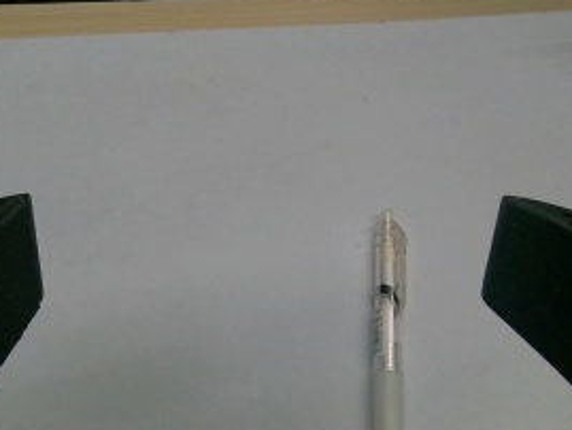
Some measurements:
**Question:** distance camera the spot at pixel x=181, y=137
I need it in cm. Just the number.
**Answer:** 27.8

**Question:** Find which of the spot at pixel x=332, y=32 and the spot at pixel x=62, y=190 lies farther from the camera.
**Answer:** spot at pixel x=332, y=32

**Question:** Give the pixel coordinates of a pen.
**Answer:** x=388, y=311

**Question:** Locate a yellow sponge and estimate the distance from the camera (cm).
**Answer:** Not in the image.

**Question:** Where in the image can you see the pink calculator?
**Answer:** No pink calculator visible.

